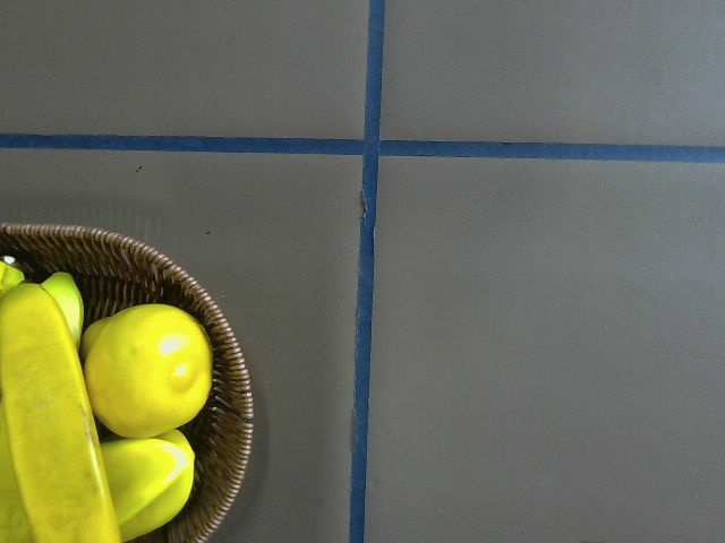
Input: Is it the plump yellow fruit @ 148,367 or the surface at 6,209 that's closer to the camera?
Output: The plump yellow fruit @ 148,367.
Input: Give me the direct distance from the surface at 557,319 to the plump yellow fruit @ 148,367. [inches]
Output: 10.0 in.
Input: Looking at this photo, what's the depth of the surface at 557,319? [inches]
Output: 13.6 in.
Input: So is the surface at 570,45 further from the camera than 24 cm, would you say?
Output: Yes.
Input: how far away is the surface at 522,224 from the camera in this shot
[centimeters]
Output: 34.4 cm.
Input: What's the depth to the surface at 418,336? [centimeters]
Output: 35.3 cm.
